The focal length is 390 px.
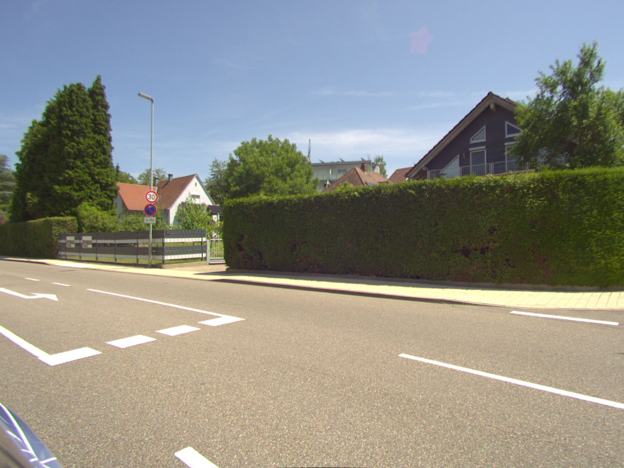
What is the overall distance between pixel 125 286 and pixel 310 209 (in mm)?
6387

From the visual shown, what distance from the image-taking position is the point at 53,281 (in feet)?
48.8

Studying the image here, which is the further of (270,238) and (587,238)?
(270,238)

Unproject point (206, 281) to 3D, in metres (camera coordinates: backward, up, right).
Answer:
(-13.28, -1.57, -3.55)

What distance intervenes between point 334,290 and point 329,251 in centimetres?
236

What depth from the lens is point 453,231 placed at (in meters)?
9.74

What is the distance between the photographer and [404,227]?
1040cm

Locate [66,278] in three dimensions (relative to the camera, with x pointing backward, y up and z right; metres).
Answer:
(-15.90, -1.72, -9.77)

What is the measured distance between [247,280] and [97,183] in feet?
84.2

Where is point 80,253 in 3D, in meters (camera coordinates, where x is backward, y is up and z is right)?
(-25.00, -1.18, -14.49)

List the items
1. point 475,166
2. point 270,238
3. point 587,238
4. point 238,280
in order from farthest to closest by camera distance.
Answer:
point 475,166
point 270,238
point 238,280
point 587,238

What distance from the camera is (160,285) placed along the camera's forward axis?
12647 millimetres

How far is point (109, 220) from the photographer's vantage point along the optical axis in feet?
97.9

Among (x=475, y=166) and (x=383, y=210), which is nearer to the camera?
(x=383, y=210)

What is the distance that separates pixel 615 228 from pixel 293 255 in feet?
28.9

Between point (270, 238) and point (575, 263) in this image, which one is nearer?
point (575, 263)

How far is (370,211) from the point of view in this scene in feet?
36.3

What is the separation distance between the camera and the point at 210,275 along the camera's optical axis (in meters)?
15.6

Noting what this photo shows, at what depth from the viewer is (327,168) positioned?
7036 cm

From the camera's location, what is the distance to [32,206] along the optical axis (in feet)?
103

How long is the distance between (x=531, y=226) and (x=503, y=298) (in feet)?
6.68

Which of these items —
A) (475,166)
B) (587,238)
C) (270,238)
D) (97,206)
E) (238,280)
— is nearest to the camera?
(587,238)

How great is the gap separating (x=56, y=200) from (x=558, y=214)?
34.0 metres
